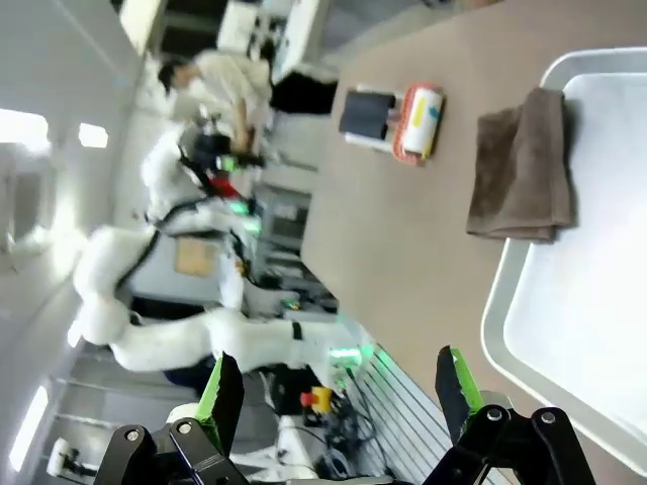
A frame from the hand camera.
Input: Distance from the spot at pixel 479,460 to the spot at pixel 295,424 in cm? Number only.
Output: 108.1
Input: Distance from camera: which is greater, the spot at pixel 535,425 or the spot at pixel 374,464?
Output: spot at pixel 374,464
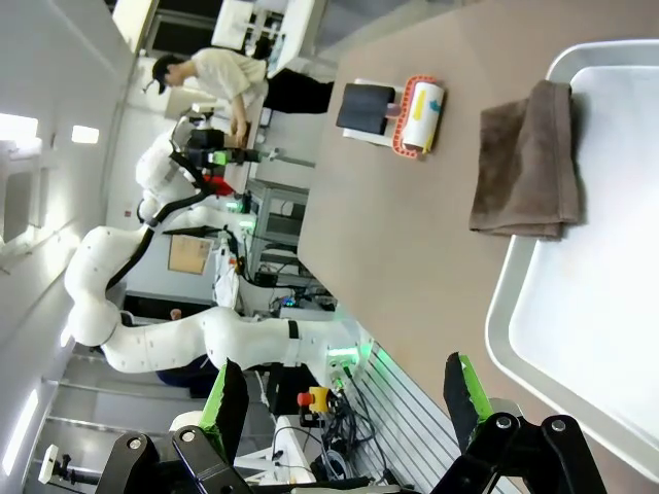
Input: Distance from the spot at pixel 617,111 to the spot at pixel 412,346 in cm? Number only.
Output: 42.9
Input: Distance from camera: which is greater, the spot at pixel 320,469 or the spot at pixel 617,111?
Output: spot at pixel 320,469
